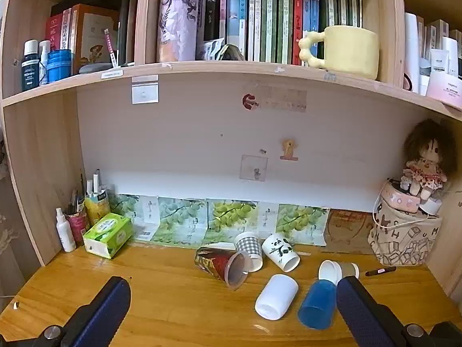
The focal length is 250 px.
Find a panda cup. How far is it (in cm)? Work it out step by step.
Pixel: (280, 252)
Endpoints: (267, 238), (295, 267)
Span in pixels = √((295 − 267)² + (267 − 238)²) = 40 px
Physical span ≈ 10.2 cm
Distance = focal length × physical span / span in pixels = 250 × 10.2 / 40 = 63.8 cm
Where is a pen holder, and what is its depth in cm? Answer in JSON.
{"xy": [97, 206], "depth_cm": 65.5}
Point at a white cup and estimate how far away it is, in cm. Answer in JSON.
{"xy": [276, 296], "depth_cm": 45.1}
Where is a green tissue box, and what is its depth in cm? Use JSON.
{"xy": [108, 234], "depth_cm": 58.7}
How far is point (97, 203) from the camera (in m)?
0.66
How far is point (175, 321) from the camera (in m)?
0.45
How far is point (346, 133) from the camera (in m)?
0.59
